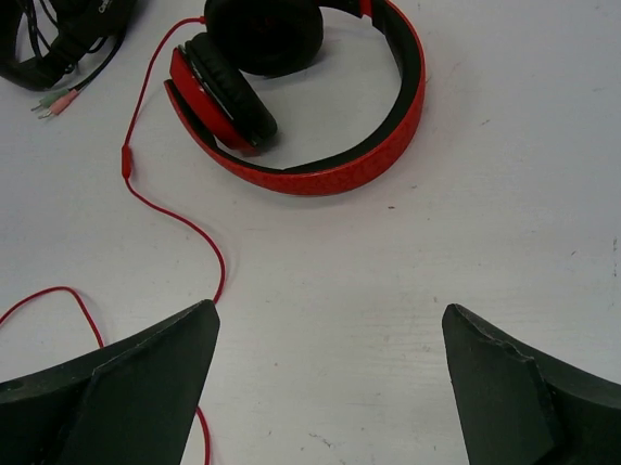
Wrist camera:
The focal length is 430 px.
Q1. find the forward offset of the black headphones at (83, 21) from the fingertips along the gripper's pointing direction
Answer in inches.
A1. Roughly 14.1 in

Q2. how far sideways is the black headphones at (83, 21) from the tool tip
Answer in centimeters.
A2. Left: 25.2 cm

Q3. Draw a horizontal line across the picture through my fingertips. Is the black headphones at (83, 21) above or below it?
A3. Above

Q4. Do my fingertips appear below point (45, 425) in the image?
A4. No

